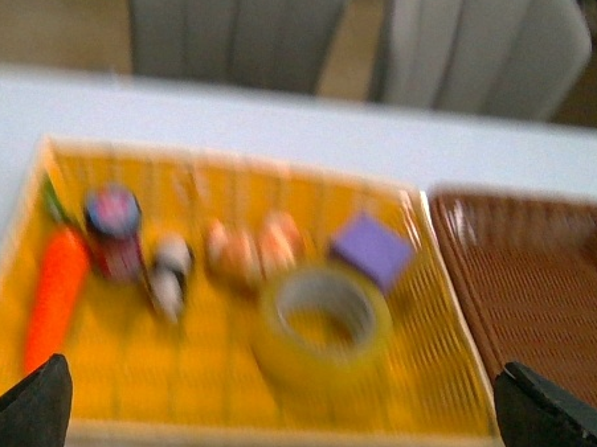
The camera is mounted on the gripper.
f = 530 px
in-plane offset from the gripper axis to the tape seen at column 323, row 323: Right 77 mm / down 214 mm.
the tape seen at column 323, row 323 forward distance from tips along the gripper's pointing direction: 311 mm.
